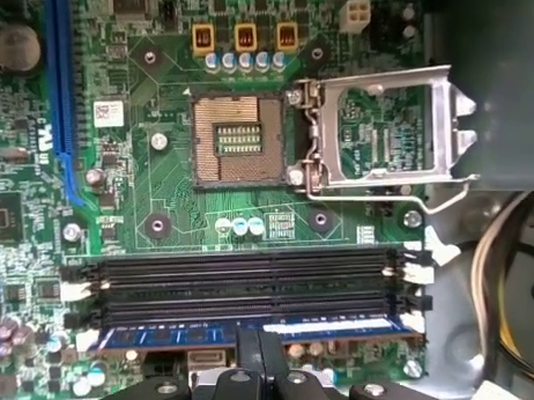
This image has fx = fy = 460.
The distance between the lens and the ram at (201, 334) is 19.6 cm.
The span of the processor socket at (230, 138) from edge to edge is 4.0 cm.
The distance from the camera to the processor socket at (230, 138) is 20.5 cm.
